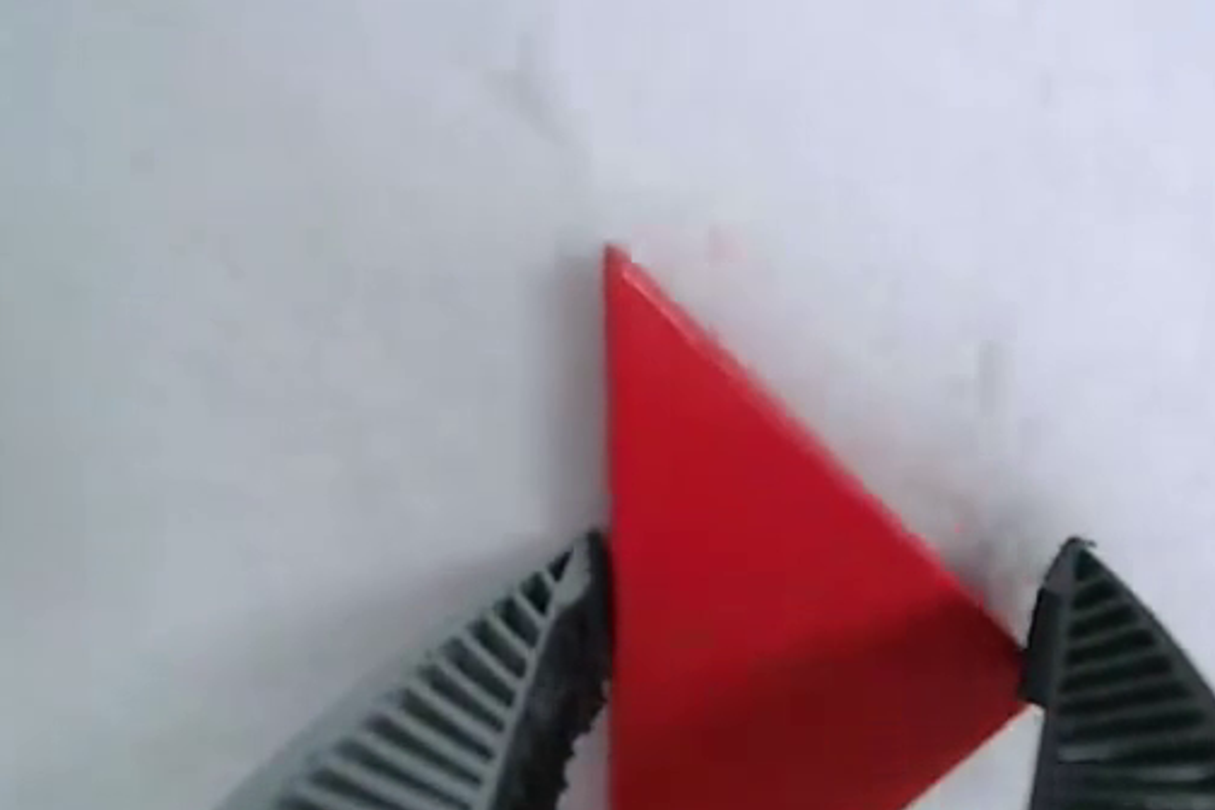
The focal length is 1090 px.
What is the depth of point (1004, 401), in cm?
11.9
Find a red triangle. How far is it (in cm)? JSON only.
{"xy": [806, 668], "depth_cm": 12.1}
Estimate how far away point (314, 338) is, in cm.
11.2
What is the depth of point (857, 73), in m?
0.10
